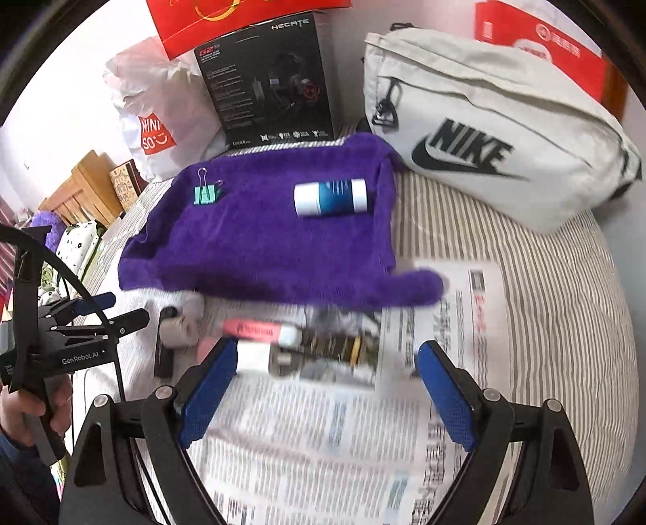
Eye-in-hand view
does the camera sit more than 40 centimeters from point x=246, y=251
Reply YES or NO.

NO

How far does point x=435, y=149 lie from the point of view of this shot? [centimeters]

24 centimeters

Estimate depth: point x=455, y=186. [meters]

0.27 meters

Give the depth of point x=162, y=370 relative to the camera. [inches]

8 inches

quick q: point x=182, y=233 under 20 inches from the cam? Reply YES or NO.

YES

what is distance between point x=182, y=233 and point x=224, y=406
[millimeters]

243 millimeters

